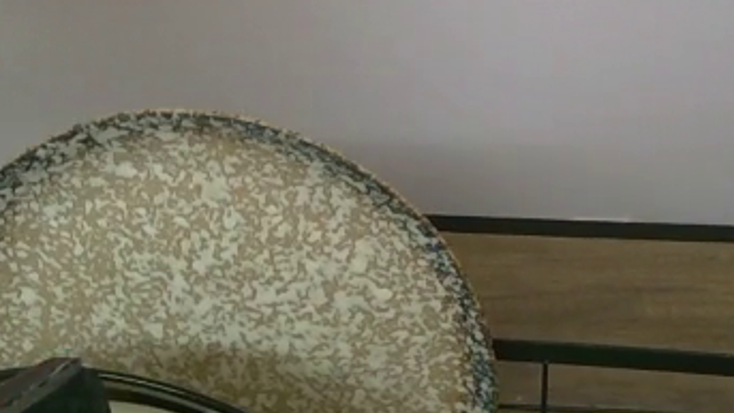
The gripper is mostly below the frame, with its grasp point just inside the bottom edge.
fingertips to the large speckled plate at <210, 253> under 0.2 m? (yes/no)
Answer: no
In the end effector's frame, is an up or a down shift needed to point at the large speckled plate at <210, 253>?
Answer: down
